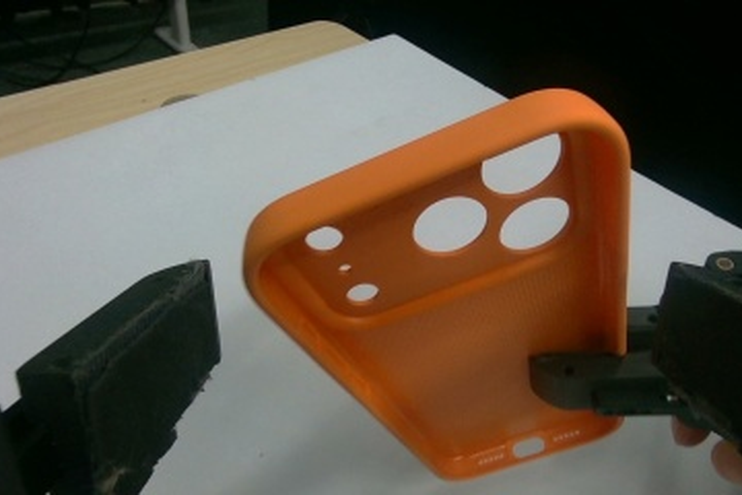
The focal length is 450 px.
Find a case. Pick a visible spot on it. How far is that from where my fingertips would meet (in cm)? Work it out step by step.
Where the fingertips would meet: at (433, 277), depth: about 11.4 cm
Case: at (444, 310), depth: about 11.6 cm
Ahead = object depth - fingertip depth = 11.6 - 11.4 = 0.2 cm
Right of the fingertips: about 0.3 cm
Down from the fingertips: about 0.9 cm
Distance = sqrt(ahead^2 + right^2 + down^2) = sqrt(0.2^2 + 0.3^2 + 0.9^2) = 1.0 cm
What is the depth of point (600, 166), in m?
0.089
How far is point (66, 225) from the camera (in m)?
0.247
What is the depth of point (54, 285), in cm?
22.2
